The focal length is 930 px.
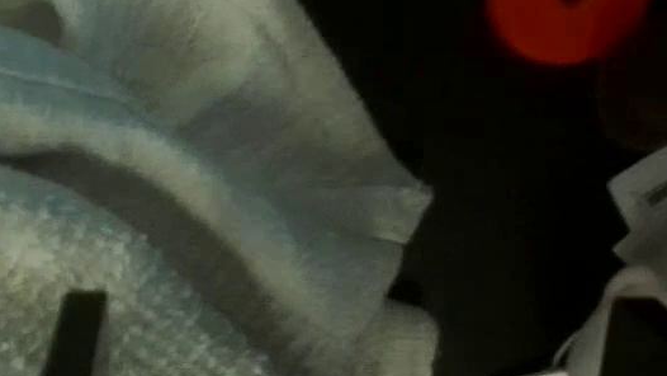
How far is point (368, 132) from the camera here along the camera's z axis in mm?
221

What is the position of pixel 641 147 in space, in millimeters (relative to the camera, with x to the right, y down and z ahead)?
(70, -9, 231)

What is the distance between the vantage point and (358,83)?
226 millimetres

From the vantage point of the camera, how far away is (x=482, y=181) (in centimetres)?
24.4

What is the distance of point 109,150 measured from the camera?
0.616 feet

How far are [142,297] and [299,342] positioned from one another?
0.143 ft

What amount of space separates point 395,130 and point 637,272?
7.6 cm

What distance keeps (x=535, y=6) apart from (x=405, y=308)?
0.264 ft

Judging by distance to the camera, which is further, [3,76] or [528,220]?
[528,220]

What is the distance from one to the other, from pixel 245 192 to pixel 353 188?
0.103 feet

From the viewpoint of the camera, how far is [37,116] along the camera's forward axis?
18.1 centimetres

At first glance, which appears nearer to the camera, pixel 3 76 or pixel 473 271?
pixel 3 76

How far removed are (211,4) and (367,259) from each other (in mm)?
68

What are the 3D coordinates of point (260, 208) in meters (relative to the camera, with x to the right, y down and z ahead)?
(-0.016, 0.005, 0.200)

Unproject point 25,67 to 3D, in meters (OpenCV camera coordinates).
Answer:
(-0.063, -0.025, 0.184)

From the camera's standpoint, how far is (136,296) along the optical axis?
0.18 metres

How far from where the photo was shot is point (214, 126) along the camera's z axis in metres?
0.21

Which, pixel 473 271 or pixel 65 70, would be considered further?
pixel 473 271

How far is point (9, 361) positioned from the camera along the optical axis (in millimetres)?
168

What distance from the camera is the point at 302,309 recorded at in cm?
20.6
